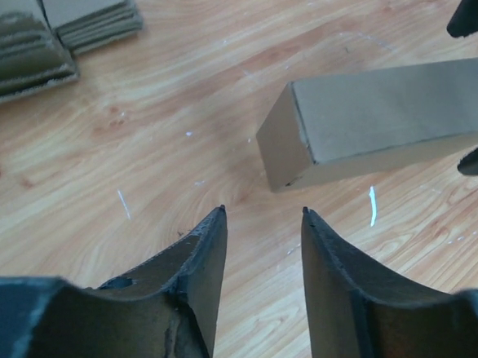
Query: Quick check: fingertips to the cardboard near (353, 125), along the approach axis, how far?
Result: 3in.
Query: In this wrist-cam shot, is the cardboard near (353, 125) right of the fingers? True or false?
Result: true
